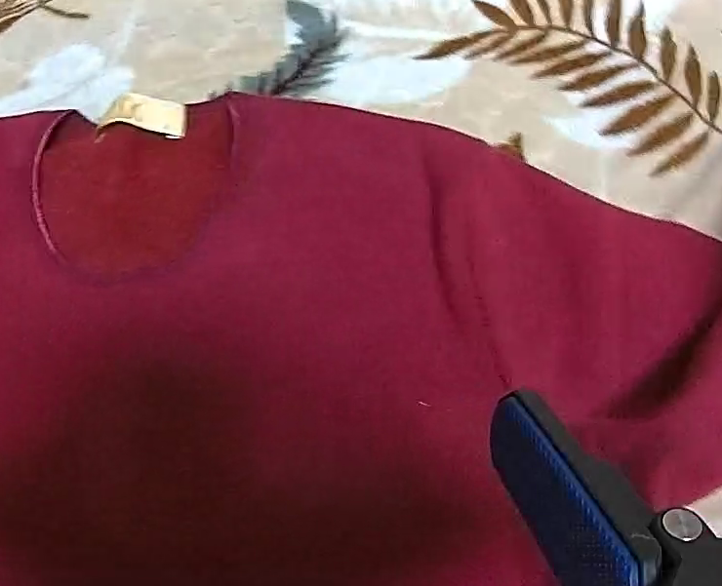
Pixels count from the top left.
The estimated distance from the dark red long-sleeved shirt located at (224,362) to the leaf-patterned blanket located at (420,0) is 23 cm.
The photo places the leaf-patterned blanket located at (420,0) at a depth of 31 cm.
Between pixel (647,433) and the dark red long-sleeved shirt located at (224,362), the nearer to the camera turns out to be pixel (647,433).
The Euclidean distance from pixel (20,582) to pixel (158,105) measures 22 cm.
